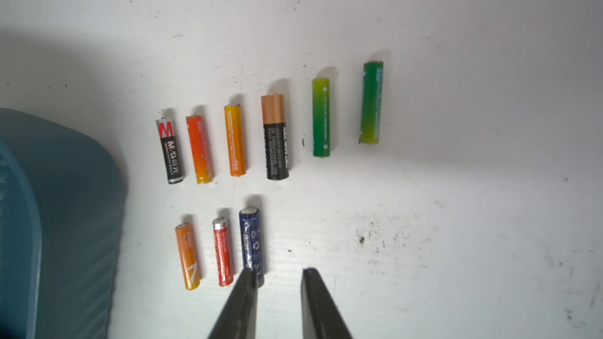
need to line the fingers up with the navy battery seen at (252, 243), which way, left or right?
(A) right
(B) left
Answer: (B) left
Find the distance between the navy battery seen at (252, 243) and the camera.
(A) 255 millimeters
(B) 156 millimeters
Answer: (B) 156 millimeters
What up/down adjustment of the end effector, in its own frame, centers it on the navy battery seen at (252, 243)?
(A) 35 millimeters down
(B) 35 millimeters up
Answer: (A) 35 millimeters down
